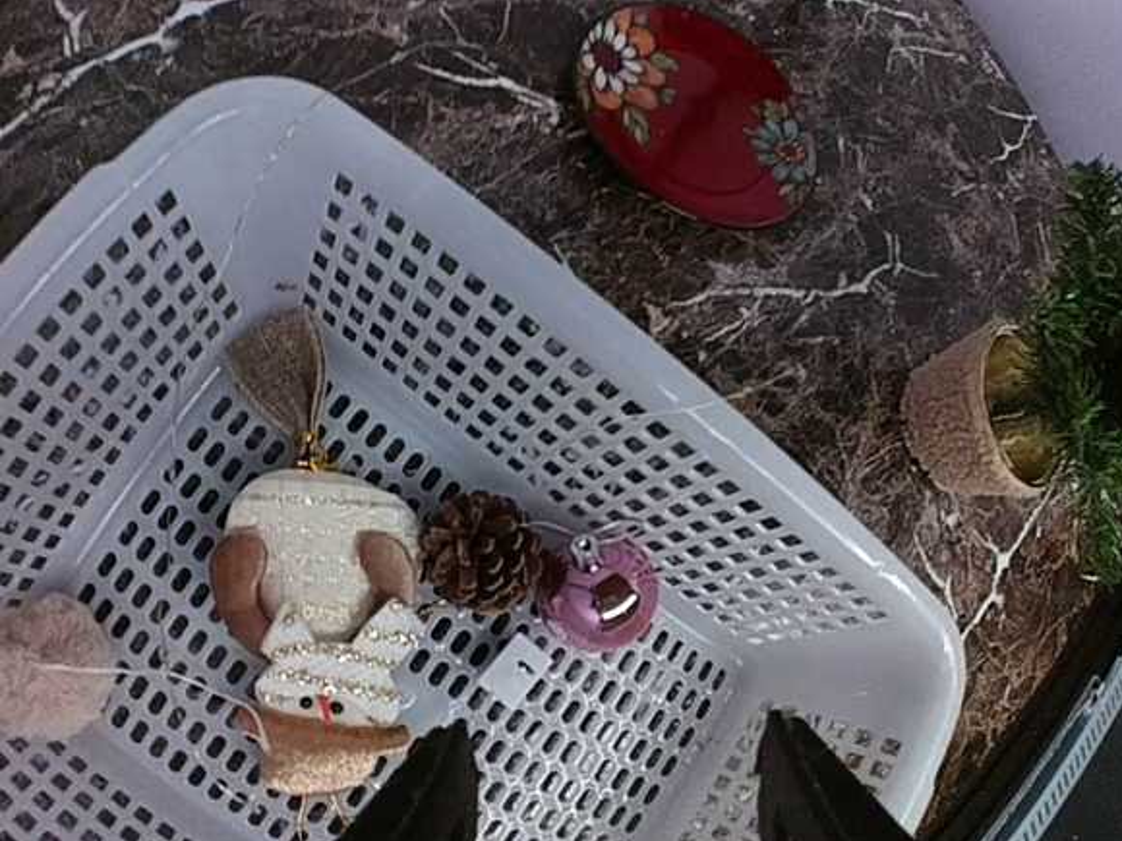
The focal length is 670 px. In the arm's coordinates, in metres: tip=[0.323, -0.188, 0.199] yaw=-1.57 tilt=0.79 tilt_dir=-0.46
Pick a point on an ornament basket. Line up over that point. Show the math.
Ornament basket: pixel (484, 372)
Going straight down, the gripper lands at: (438, 648)
Offset right in the image ≈ 0.004 m
Offset up in the image ≈ 0.098 m
Image right, in the arm's axes = (cos(yaw), sin(yaw)) = (cos(-1.57), sin(-1.57)) = (0.001, -1.000)
Image up, in the arm's axes = (-sin(yaw), cos(yaw)) = (1.000, 0.001)
Move = offset right × image right + offset up × image up = 0.004 × (0.001, -1.000) + 0.098 × (1.000, 0.001) = (0.098, -0.004) m
Goal = tip + move = (0.323, -0.188) + (0.098, -0.004) = (0.421, -0.192) m
Length of the move = √(0.098² + (-0.004)²) = 0.098 m
Lined up before moving (within 0.02 m)? 0.098 ≥ 0.02, so no
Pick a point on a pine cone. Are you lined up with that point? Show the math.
Pine cone: pixel (478, 544)
Going straight down, the gripper lands at: (438, 648)
Offset right in the image ≈ 0.007 m
Offset up in the image ≈ 0.041 m
Image right, in the arm's axes = (cos(yaw), sin(yaw)) = (cos(-1.57), sin(-1.57)) = (0.001, -1.000)
Image up, in the arm's axes = (-sin(yaw), cos(yaw)) = (1.000, 0.001)
Move = offset right × image right + offset up × image up = 0.007 × (0.001, -1.000) + 0.041 × (1.000, 0.001) = (0.041, -0.007) m
Goal = tip + move = (0.323, -0.188) + (0.041, -0.007) = (0.364, -0.195) m
Length of the move = √(0.041² + (-0.007)²) = 0.042 m
Lined up (within 0.02 m)? 0.042 ≥ 0.02, so no
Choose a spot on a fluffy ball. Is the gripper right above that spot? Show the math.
Fluffy ball: pixel (53, 631)
Going straight down, the gripper lands at: (438, 648)
Offset right in the image ≈ -0.145 m
Offset up in the image ≈ -0.002 m
Image right, in the arm's axes = (cos(yaw), sin(yaw)) = (cos(-1.57), sin(-1.57)) = (0.001, -1.000)
Image up, in the arm's axes = (-sin(yaw), cos(yaw)) = (1.000, 0.001)
Move = offset right × image right + offset up × image up = -0.145 × (0.001, -1.000) + (-0.002) × (1.000, 0.001) = (-0.002, 0.145) m
Goal = tip + move = (0.323, -0.188) + (-0.002, 0.145) = (0.321, -0.043) m
Length of the move = √((-0.002)² + 0.145²) = 0.145 m
Lined up (within 0.02 m)? 0.145 ≥ 0.02, so no
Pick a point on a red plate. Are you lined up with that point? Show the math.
Red plate: pixel (685, 101)
Going straight down, the gripper lands at: (438, 648)
Offset right in the image ≈ 0.119 m
Offset up in the image ≈ 0.290 m
Image right, in the arm's axes = (cos(yaw), sin(yaw)) = (cos(-1.57), sin(-1.57)) = (0.001, -1.000)
Image up, in the arm's axes = (-sin(yaw), cos(yaw)) = (1.000, 0.001)
Move = offset right × image right + offset up × image up = 0.119 × (0.001, -1.000) + 0.290 × (1.000, 0.001) = (0.290, -0.119) m
Goal = tip + move = (0.323, -0.188) + (0.290, -0.119) = (0.613, -0.307) m
Length of the move = √(0.290² + (-0.119)²) = 0.313 m
Lined up (within 0.02 m)? 0.313 ≥ 0.02, so no
